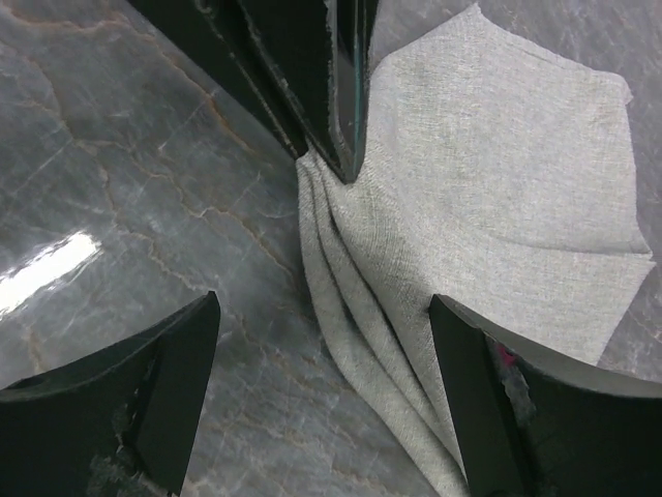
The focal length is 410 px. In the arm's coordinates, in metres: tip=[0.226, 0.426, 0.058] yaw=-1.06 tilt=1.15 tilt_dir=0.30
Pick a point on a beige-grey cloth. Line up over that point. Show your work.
Beige-grey cloth: pixel (492, 196)
Spot straight below the gripper: (284, 314)
Offset right in the image ≈ 0.133 m
Offset up in the image ≈ 0.077 m
Image right, in the arm's axes = (cos(yaw), sin(yaw)) = (cos(-1.06), sin(-1.06)) = (0.489, -0.872)
Image up, in the arm's axes = (-sin(yaw), cos(yaw)) = (0.872, 0.489)
Move = offset right × image right + offset up × image up = 0.133 × (0.489, -0.872) + 0.077 × (0.872, 0.489) = (0.132, -0.078) m
Target = tip + move = (0.226, 0.426) + (0.132, -0.078) = (0.358, 0.348) m
Length of the move = √(0.132² + (-0.078)²) = 0.153 m
Already lined up (within 0.02 m)? 0.153 ≥ 0.02, so no
